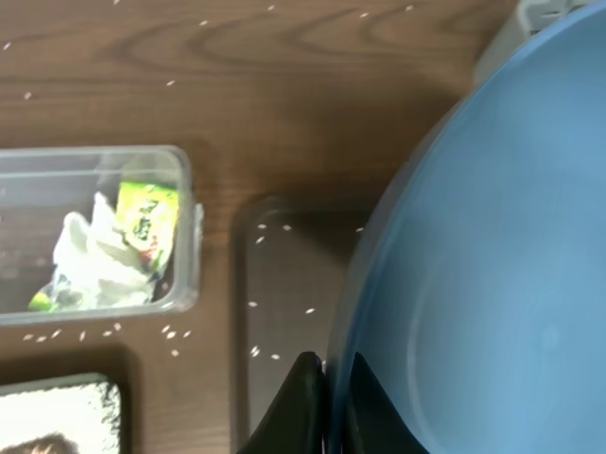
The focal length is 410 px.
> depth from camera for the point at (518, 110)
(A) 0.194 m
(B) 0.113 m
(B)
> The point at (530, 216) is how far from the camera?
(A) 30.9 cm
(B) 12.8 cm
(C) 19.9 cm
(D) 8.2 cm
(B)
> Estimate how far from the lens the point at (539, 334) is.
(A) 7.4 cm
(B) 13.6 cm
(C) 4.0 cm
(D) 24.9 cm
(B)
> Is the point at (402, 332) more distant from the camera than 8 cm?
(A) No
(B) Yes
(B)
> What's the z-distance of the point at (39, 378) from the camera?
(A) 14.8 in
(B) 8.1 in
(A)
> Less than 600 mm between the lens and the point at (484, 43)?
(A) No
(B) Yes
(B)
